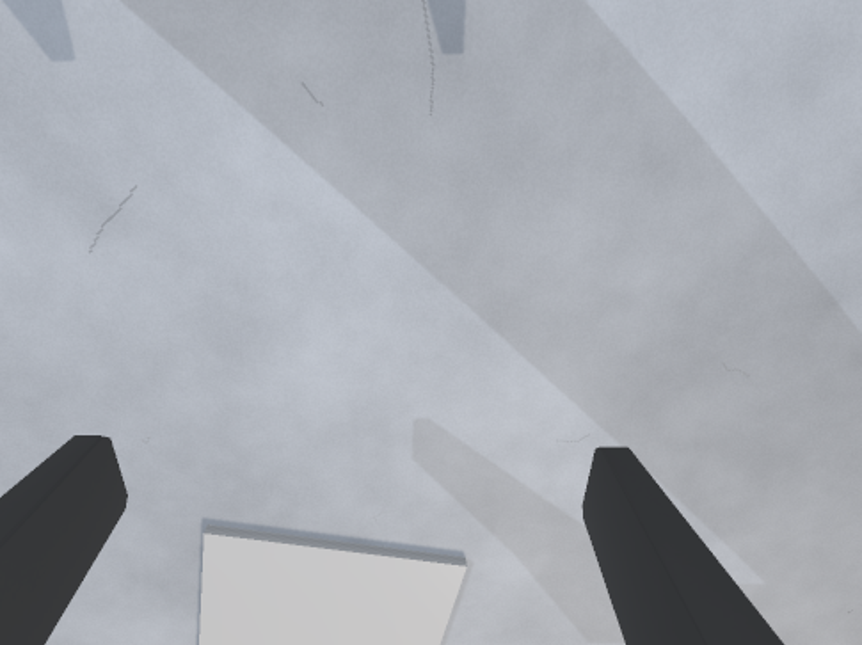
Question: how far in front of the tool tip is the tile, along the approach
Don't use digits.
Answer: three inches

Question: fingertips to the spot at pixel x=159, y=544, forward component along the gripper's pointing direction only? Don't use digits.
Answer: three inches

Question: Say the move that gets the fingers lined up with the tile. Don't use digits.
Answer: one inch left, six inches down

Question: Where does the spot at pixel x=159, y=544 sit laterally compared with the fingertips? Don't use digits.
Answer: four inches left

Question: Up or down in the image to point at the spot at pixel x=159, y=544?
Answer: down

